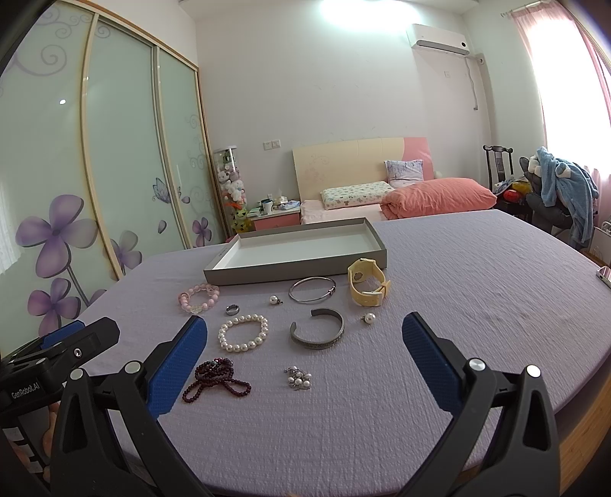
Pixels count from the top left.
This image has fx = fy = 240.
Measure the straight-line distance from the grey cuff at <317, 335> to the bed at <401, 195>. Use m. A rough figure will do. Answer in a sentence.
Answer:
My estimate is 1.2 m.
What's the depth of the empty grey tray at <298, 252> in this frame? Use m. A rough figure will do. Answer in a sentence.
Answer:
It's 0.5 m away.
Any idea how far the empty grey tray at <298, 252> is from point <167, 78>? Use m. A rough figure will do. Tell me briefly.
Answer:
roughly 2.1 m
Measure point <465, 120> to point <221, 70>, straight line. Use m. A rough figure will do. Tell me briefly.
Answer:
roughly 2.9 m
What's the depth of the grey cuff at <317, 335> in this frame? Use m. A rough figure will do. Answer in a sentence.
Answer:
The camera is 0.3 m from the grey cuff at <317, 335>.
